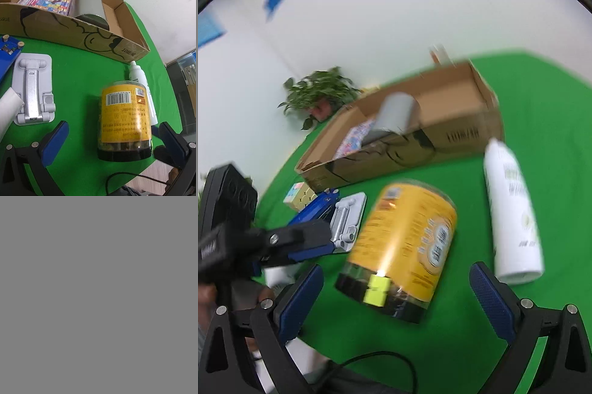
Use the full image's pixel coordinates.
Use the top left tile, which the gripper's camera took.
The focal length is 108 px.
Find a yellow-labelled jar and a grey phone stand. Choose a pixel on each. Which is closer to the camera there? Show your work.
Yellow-labelled jar: at (124, 119), depth ≈ 13.4 cm
Grey phone stand: at (33, 88), depth ≈ 11.4 cm
Compare the depths: 11.4 < 13.4
Answer: grey phone stand
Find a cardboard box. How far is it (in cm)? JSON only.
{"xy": [71, 26], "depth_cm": 15.1}
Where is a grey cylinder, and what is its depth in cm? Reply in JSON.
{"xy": [91, 7], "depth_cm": 15.5}
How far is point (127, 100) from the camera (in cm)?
14.4
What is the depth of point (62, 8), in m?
0.168
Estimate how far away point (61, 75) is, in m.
0.173
